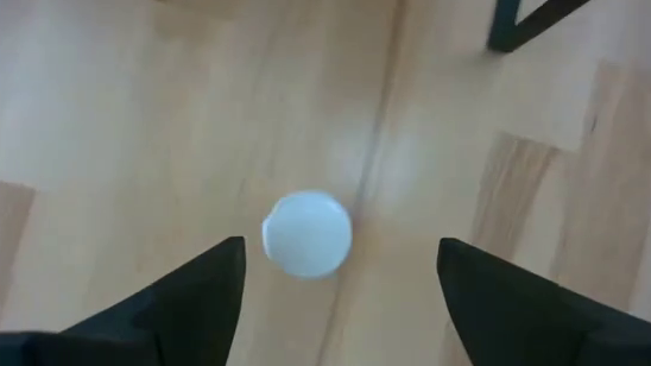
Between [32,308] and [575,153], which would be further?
[575,153]

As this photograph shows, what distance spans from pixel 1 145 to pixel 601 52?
28.1cm

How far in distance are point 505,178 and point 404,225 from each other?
5.3cm

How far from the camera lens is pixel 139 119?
0.551 feet

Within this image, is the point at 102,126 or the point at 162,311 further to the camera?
the point at 102,126

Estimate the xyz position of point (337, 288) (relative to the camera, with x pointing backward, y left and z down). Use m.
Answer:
(-0.175, -0.005, 0.048)

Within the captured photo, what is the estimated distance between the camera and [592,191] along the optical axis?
0.19m

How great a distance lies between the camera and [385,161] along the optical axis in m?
0.18

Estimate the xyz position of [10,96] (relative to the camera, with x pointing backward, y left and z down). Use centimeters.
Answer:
(-16.2, 13.9, -3.8)

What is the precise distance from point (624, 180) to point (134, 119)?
0.23 metres

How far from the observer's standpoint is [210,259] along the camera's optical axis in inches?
3.40

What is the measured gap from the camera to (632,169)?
0.623 feet

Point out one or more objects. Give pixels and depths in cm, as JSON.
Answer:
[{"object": "white cap", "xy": [305, 233], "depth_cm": 11.1}]

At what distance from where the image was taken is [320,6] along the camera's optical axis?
6.97 inches

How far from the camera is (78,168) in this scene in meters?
0.17

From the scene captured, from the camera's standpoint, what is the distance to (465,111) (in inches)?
7.20

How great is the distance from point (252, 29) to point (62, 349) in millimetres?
163

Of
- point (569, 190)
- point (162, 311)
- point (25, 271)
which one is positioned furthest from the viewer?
point (569, 190)
